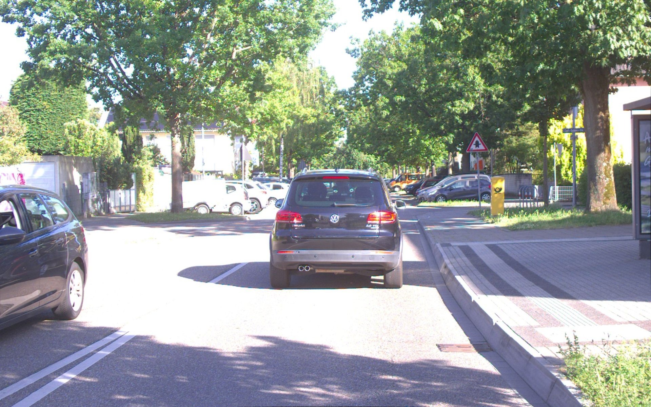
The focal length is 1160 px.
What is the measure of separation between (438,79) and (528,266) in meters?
54.5

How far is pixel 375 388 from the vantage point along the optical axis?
28.8 feet

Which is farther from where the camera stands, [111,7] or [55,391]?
[111,7]

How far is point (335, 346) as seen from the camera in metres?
10.8

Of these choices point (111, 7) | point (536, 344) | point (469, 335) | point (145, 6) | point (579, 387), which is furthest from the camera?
point (111, 7)

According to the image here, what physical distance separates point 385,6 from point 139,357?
25.7 m

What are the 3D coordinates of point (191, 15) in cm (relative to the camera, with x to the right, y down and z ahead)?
(-480, -663, 4224)

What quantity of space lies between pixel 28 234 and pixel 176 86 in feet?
108

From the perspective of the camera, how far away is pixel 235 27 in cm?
4575

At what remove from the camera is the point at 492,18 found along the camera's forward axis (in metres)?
29.5

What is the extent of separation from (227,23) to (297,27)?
11.9 ft

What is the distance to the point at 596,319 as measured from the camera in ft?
36.8

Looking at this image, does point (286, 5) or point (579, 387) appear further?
point (286, 5)

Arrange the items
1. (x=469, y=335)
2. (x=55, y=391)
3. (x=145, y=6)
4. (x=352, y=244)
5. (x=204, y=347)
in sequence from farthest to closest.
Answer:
(x=145, y=6) → (x=352, y=244) → (x=469, y=335) → (x=204, y=347) → (x=55, y=391)

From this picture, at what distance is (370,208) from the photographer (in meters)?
15.1

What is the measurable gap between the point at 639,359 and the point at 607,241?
558 inches

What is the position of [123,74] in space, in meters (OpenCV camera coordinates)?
(-7.57, -4.68, 43.91)

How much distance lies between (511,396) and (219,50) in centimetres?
3986

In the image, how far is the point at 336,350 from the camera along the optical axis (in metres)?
10.6

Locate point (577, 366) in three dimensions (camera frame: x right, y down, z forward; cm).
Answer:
(185, 121, 847)

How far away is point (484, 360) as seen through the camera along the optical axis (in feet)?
33.6

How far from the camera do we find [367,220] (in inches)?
593

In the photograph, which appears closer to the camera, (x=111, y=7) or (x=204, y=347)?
(x=204, y=347)
